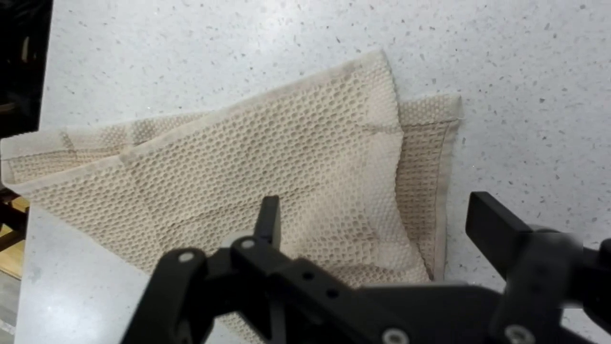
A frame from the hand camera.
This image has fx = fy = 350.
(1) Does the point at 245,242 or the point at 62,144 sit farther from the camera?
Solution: the point at 62,144
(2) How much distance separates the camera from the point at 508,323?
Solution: approx. 72 mm
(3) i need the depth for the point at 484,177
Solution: approx. 224 mm
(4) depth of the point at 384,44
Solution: approx. 208 mm
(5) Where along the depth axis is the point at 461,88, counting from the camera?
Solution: approx. 209 mm
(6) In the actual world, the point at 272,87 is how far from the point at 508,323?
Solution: approx. 191 mm
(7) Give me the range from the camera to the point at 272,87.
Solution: approx. 230 mm
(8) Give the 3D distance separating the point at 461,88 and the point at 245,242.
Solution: approx. 164 mm
